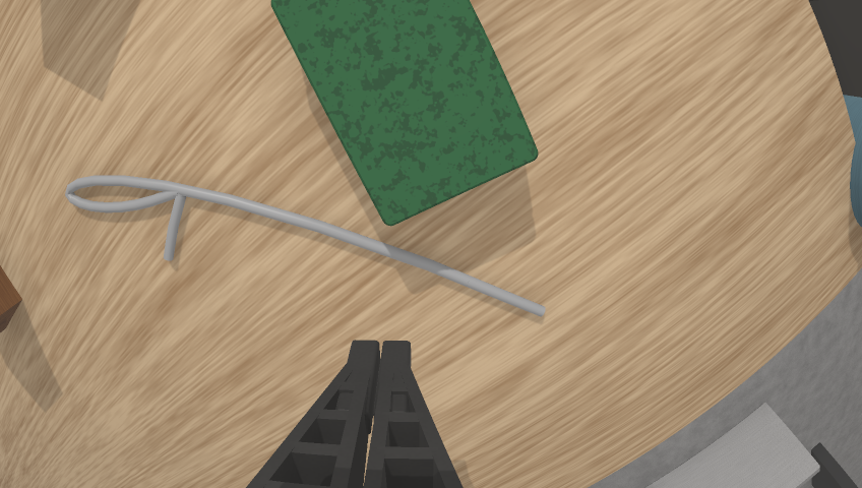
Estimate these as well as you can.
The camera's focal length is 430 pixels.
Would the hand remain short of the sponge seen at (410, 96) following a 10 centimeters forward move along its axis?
no
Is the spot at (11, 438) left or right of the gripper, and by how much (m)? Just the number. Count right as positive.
-0.392
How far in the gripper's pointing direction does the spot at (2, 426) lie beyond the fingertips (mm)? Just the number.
81
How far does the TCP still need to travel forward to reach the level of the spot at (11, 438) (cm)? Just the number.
8.0
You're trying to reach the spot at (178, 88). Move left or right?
left
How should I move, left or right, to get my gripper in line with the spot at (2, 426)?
left
